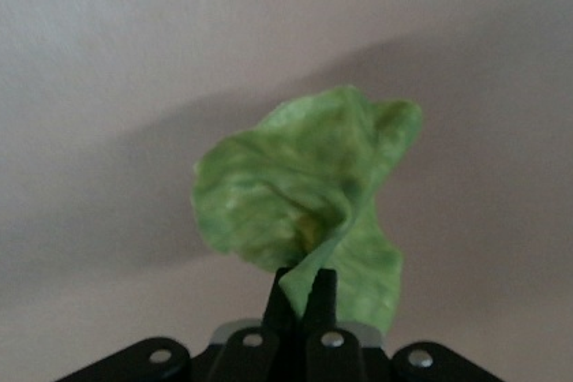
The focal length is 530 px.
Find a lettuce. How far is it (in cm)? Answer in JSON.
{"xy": [309, 198], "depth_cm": 16.0}
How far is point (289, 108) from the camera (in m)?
0.172
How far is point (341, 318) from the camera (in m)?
0.150
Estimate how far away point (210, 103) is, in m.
0.280
